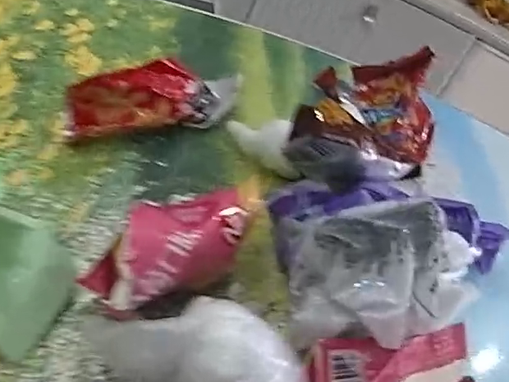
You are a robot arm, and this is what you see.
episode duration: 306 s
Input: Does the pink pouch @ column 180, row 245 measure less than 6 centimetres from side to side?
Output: yes
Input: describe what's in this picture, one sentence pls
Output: Crumpled snack wrappers and other bits of plastic packaging in red, pink, purple and white are scattered over a table with a colorful nature-print surface, with pale drawers behind it.
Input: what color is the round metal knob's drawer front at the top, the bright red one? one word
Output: White
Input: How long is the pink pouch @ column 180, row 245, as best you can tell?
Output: 6.5 centimetres
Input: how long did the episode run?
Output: The episode ran for 306 s.
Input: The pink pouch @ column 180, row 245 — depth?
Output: 16.9 centimetres
